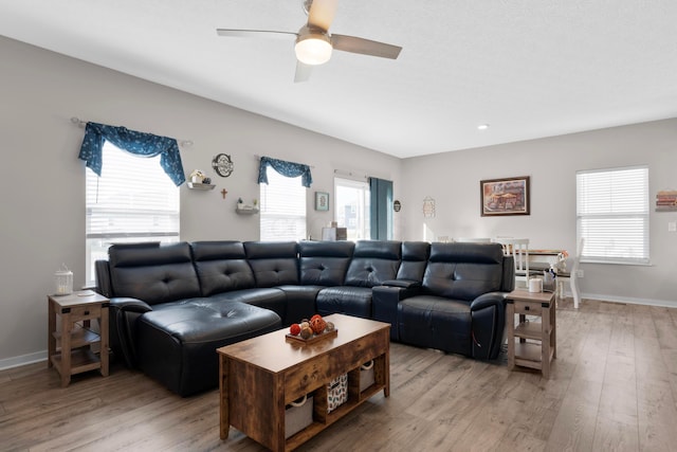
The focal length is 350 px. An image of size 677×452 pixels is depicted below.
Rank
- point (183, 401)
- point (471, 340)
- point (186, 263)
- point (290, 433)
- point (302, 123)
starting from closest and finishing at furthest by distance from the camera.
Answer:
point (290, 433), point (183, 401), point (471, 340), point (186, 263), point (302, 123)

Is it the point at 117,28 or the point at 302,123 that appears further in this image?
the point at 302,123

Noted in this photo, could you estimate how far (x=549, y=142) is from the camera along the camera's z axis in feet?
19.3

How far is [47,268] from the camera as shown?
9.97ft

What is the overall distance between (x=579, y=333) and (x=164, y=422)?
3.91 metres

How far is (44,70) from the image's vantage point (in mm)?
3020

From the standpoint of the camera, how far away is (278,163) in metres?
4.89

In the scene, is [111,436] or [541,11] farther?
[541,11]

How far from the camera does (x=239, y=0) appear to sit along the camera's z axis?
2336 millimetres

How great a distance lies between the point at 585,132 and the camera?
5.56 metres

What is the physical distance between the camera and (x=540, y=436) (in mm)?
1908

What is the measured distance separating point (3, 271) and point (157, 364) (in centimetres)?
154

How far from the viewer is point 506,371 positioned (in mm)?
2803

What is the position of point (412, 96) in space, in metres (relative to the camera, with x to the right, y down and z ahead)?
(0.84, -1.48, 4.07)

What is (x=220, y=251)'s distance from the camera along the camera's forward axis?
12.6 feet

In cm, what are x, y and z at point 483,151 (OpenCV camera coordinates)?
(269, -137, 655)

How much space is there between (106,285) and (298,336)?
77.4 inches

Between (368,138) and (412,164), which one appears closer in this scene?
(368,138)

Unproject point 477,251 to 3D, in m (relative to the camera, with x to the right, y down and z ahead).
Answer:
(1.37, 0.25, 3.50)

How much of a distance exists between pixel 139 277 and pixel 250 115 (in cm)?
250

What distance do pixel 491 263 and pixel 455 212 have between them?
364 cm

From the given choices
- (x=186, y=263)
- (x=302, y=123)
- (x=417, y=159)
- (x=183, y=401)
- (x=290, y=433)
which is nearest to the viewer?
(x=290, y=433)

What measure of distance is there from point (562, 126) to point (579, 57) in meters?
2.47
